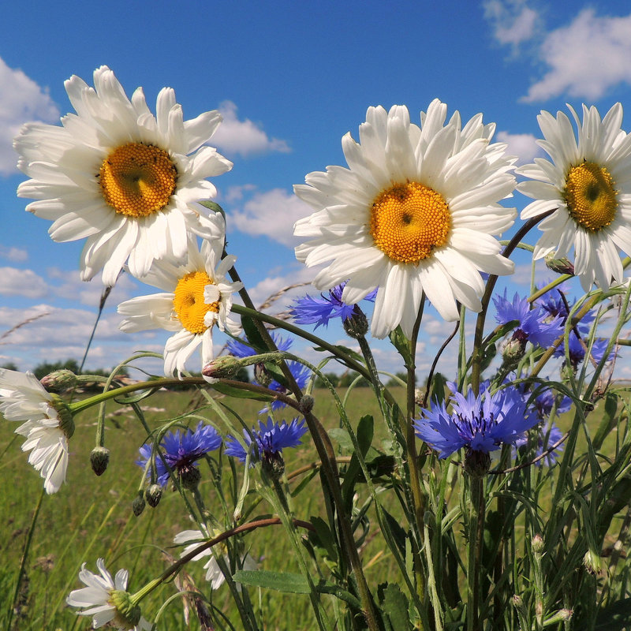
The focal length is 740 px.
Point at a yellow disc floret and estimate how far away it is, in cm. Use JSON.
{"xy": [409, 222], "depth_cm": 17.7}
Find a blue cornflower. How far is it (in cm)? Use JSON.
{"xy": [476, 423], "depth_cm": 18.0}
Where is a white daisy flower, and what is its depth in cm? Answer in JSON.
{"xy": [410, 215], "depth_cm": 17.7}
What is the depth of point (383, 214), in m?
0.177
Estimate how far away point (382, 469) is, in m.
0.207
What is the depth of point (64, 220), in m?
0.184
